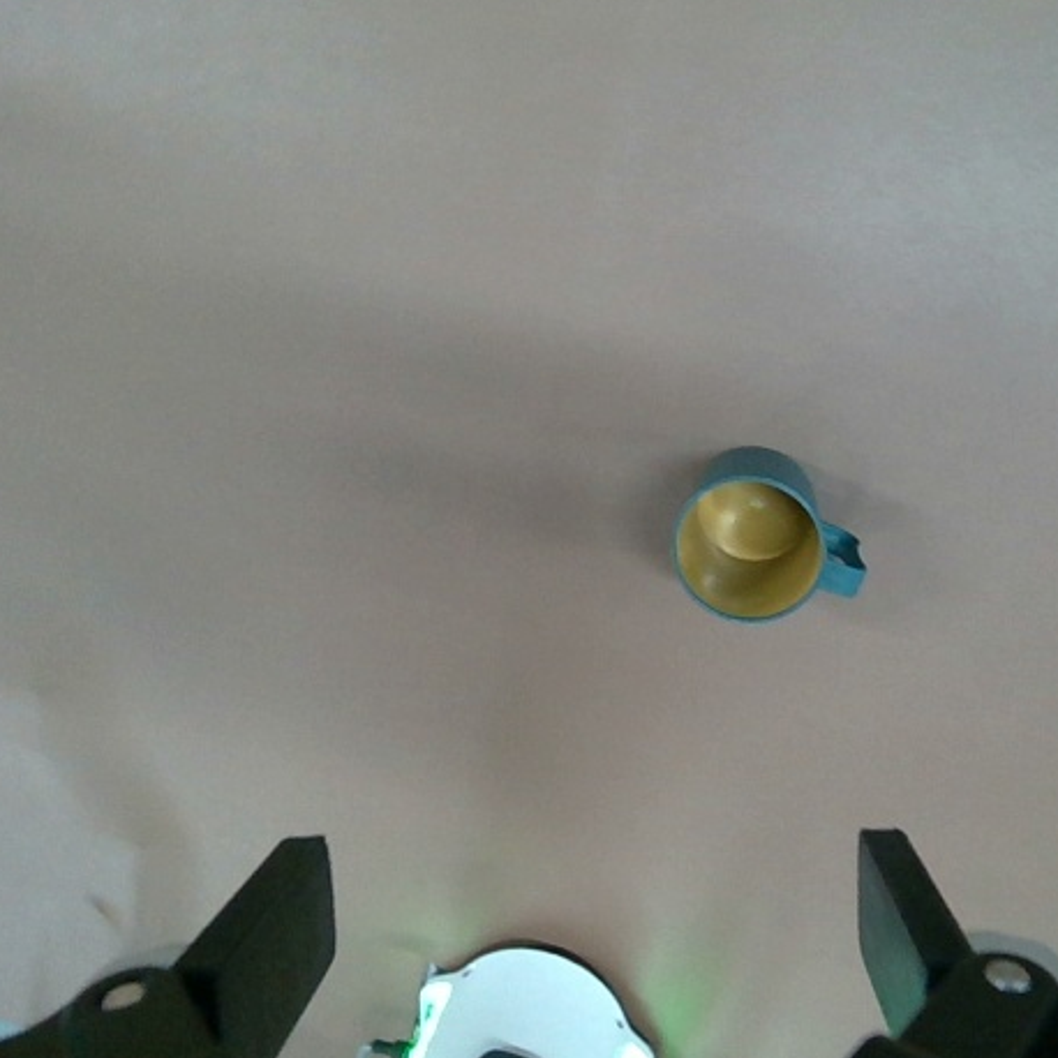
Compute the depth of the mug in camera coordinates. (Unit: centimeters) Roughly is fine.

Roughly 55 centimetres.

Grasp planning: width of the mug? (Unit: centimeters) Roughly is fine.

Roughly 9 centimetres.

